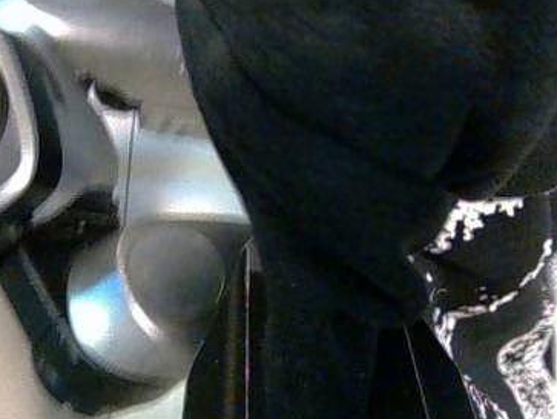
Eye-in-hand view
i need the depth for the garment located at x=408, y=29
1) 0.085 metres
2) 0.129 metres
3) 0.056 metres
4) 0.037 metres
3)
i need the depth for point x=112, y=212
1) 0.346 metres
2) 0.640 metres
1)
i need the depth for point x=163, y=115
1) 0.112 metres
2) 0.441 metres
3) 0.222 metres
2)
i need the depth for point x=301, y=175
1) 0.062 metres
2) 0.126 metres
1)
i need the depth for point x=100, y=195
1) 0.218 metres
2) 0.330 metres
2)
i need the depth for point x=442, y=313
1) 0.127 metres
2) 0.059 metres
1)
